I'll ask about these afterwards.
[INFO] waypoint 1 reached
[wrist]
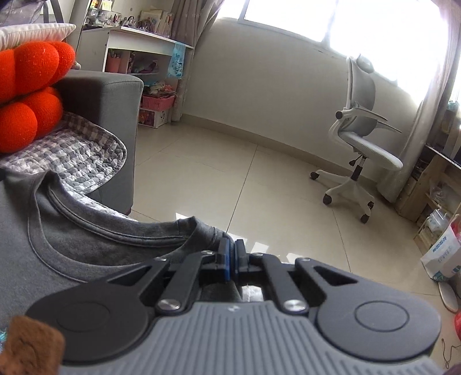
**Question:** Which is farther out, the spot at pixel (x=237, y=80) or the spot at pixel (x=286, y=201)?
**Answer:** spot at pixel (x=237, y=80)

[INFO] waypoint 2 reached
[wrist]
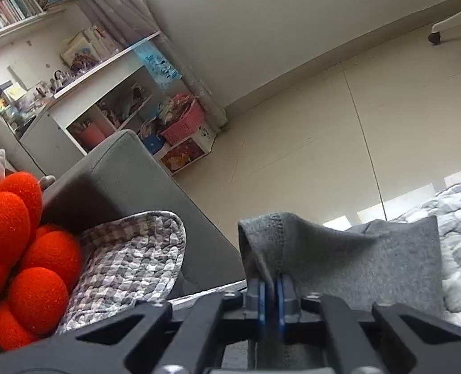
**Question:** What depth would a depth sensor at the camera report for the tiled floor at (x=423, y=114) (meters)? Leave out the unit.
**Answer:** 0.93

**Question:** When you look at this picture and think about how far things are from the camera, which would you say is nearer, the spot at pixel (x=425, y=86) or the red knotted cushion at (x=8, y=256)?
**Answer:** red knotted cushion at (x=8, y=256)

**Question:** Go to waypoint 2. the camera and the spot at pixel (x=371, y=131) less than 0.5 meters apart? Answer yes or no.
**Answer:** No.

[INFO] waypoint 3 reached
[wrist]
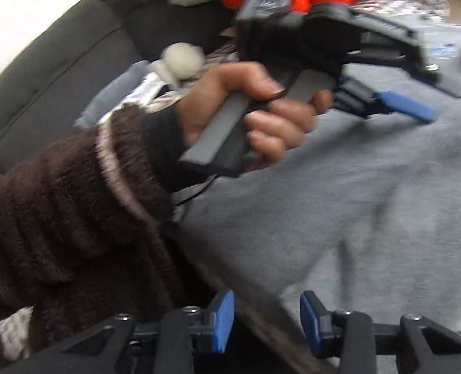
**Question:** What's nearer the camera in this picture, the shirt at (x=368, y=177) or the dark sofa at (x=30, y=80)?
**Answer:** shirt

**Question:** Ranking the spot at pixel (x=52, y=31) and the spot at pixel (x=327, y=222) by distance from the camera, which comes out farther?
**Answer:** spot at pixel (x=52, y=31)

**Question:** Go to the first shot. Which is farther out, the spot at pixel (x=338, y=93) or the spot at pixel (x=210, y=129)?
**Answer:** spot at pixel (x=210, y=129)

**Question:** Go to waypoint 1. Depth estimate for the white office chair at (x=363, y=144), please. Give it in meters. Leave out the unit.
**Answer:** 1.09

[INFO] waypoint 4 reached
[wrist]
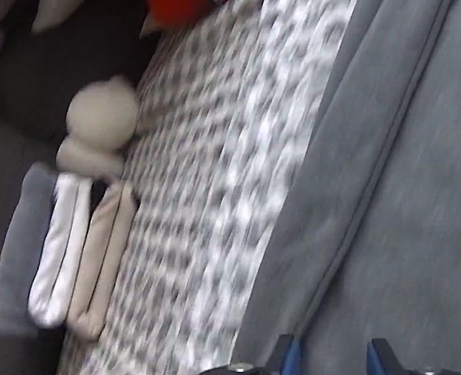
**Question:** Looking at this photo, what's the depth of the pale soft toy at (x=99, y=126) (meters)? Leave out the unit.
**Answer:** 0.64

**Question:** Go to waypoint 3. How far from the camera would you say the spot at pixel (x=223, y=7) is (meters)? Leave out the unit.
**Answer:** 0.82

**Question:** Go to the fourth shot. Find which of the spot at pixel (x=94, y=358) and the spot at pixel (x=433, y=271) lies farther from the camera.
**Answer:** spot at pixel (x=94, y=358)

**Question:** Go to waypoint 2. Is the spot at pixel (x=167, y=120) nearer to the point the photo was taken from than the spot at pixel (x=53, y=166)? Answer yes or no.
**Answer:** No.

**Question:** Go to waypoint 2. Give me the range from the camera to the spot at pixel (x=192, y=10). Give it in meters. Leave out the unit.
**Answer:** 1.70

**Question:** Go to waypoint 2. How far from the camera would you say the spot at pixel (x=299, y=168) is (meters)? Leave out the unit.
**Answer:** 1.16

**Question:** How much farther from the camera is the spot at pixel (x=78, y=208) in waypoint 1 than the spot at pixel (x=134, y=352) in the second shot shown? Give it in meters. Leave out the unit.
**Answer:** 0.09

